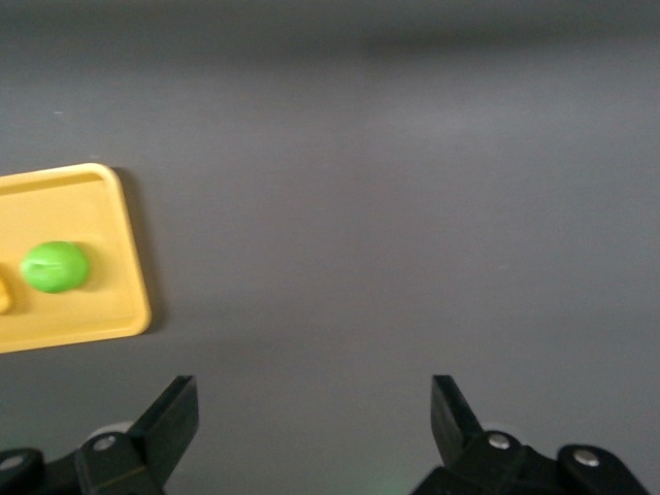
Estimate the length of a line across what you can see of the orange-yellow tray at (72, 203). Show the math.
Real size ≈ 26.7 cm
Edge pixels: (53, 169), (76, 342)
Apparent size = sqrt((76 - 53)^2 + (342 - 169)^2) = 175 px
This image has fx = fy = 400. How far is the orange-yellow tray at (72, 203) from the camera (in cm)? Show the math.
Distance from the camera = focal length * real size / apparent size = 400 * 26.7 / 175 = 61.0 cm
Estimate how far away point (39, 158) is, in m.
0.593
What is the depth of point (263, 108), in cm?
57.3
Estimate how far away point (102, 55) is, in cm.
56.6
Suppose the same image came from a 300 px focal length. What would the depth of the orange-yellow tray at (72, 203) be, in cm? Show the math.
Distance from the camera = focal length * real size / apparent size = 300 * 26.7 / 175 = 45.8 cm
